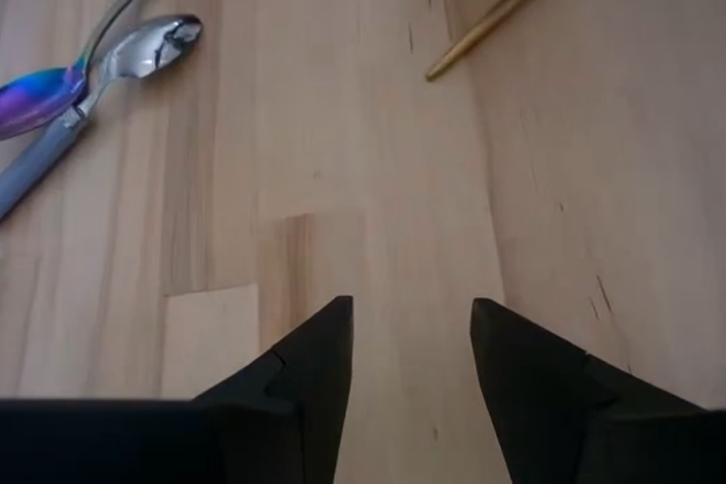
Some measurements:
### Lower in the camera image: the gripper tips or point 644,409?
point 644,409

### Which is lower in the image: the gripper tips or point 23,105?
the gripper tips

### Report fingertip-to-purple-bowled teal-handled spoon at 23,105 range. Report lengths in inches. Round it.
9

